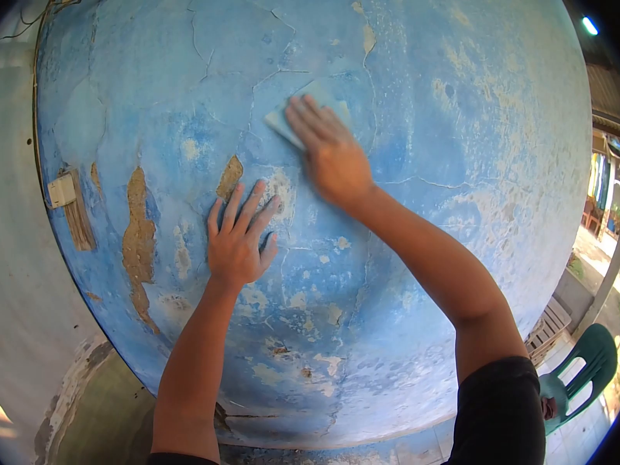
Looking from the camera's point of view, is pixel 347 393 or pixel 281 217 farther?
pixel 347 393

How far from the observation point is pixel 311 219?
391 millimetres

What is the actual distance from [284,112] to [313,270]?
0.897ft

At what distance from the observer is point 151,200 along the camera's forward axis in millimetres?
353

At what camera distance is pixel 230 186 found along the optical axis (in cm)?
35.8

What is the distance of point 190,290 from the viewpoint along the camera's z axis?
440mm

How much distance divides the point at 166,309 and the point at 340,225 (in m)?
0.430

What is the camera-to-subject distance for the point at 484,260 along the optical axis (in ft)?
1.488

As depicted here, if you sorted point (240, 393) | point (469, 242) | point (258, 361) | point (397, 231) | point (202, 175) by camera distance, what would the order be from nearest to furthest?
point (397, 231)
point (202, 175)
point (469, 242)
point (258, 361)
point (240, 393)

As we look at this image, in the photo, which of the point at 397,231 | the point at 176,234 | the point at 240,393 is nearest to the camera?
the point at 397,231

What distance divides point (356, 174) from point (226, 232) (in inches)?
8.57

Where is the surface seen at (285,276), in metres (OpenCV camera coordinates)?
(-0.044, 0.080, 0.433)

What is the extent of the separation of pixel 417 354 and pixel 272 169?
625 mm

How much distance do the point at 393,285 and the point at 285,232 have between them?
246 mm

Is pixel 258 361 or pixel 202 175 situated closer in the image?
pixel 202 175

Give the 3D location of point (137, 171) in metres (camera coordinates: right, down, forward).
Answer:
(-0.302, -0.112, 0.330)

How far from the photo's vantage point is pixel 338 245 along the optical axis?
1.348 ft

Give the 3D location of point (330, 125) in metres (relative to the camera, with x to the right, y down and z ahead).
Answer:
(0.029, -0.145, 0.297)

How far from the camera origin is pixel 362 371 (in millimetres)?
582

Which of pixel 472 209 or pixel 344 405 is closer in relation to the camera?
pixel 472 209

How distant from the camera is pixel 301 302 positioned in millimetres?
462

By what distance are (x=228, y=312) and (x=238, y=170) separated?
22.7 centimetres

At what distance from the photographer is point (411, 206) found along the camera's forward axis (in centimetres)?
38.4
